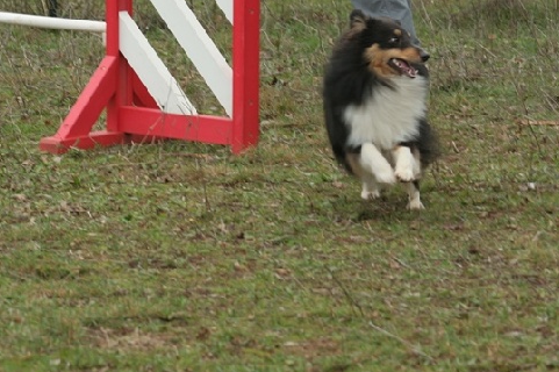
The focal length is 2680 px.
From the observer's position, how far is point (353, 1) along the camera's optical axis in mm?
14178

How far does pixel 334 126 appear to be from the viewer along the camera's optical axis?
11294mm

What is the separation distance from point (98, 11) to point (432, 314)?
11350 millimetres

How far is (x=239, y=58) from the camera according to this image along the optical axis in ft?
42.2

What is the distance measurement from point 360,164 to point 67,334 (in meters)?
3.14

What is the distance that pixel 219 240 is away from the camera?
34.1ft

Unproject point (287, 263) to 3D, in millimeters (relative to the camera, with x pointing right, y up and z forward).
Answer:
(30, -281, 9760)

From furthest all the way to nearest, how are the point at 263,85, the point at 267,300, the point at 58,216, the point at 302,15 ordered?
the point at 302,15 > the point at 263,85 > the point at 58,216 > the point at 267,300

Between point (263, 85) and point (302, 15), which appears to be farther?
point (302, 15)

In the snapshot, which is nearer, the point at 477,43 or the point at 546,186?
the point at 546,186

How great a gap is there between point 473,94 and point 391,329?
7.31 metres

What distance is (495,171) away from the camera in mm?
12448

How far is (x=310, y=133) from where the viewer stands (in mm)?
14193

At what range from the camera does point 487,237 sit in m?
10.4

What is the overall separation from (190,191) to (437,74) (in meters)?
4.39

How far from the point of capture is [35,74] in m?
16.4

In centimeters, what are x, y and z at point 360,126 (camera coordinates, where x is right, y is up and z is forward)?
(34, 25, 1105)

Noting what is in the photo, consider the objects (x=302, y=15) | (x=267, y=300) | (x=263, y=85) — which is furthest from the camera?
(x=302, y=15)

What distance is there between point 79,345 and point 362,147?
3242 millimetres

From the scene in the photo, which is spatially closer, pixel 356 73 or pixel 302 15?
pixel 356 73

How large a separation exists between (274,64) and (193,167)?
4630 mm

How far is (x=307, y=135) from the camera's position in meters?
14.1

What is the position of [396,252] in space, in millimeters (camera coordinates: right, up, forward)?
(437, -249, 9985)
